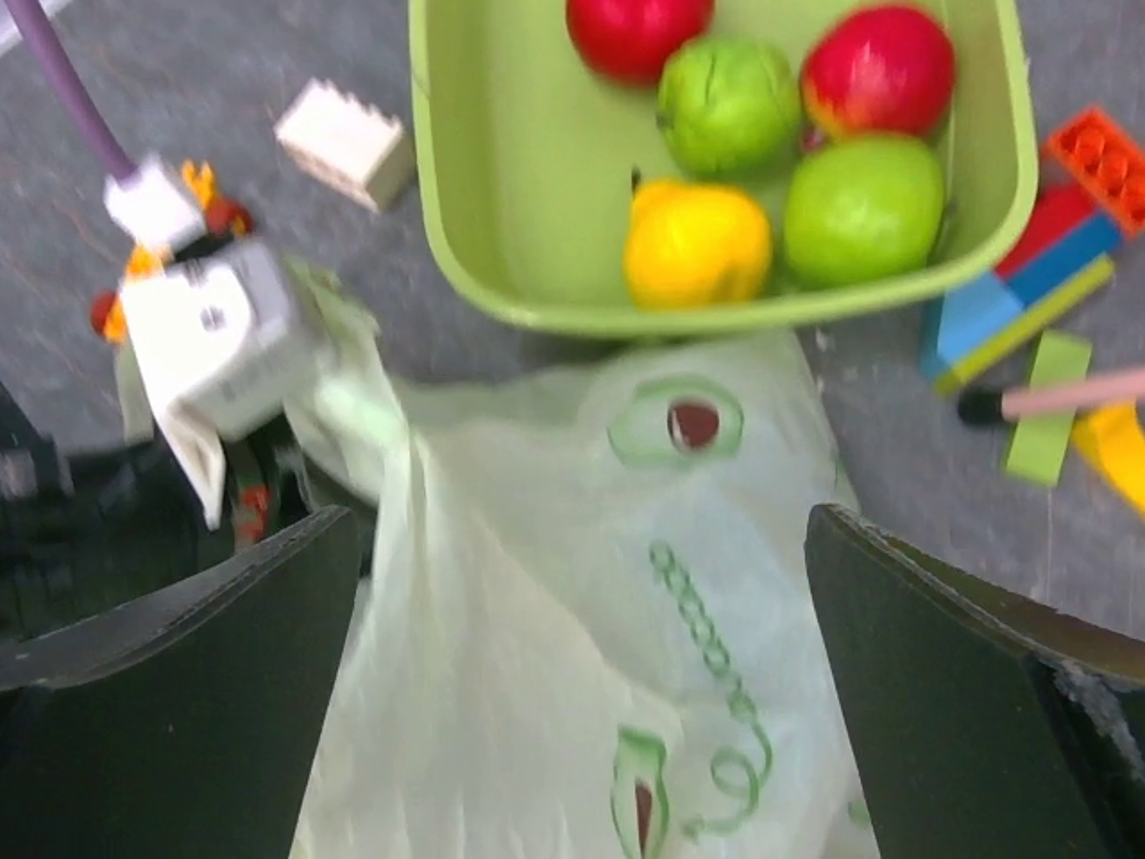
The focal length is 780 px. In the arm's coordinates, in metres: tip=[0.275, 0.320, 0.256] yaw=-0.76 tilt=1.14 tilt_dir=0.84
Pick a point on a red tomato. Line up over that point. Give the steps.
Red tomato: pixel (632, 34)
Where the gripper would land: (622, 590)
Offset right in the image ≈ 0.010 m
Offset up in the image ≈ 0.272 m
Image right, in the arm's axes = (cos(yaw), sin(yaw)) = (cos(-0.76), sin(-0.76)) = (0.725, -0.689)
Image up, in the arm's axes = (-sin(yaw), cos(yaw)) = (0.689, 0.725)
Move = offset right × image right + offset up × image up = 0.010 × (0.725, -0.689) + 0.272 × (0.689, 0.725) = (0.195, 0.190) m
Target = tip + move = (0.275, 0.320) + (0.195, 0.190) = (0.470, 0.510) m
Length of the move = √(0.195² + 0.190²) = 0.272 m
Lined up before moving (within 0.02 m)? 0.272 ≥ 0.02, so no
